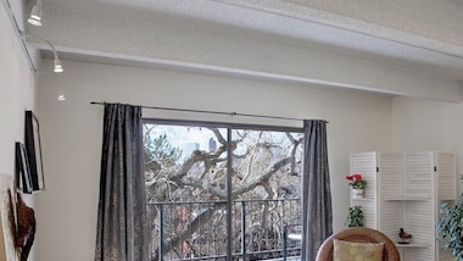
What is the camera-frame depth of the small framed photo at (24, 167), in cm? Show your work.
Edges: (15, 142), (28, 194)
True size parallel to the image plane ≈ 31.6 cm
Size in pixels = √((28 − 15)² + (194 − 142)²) = 54 px
Focal length ≈ 380 px
Distance = focal length × true size / size in pixels = 380 × 31.6 / 54 = 222.4 cm
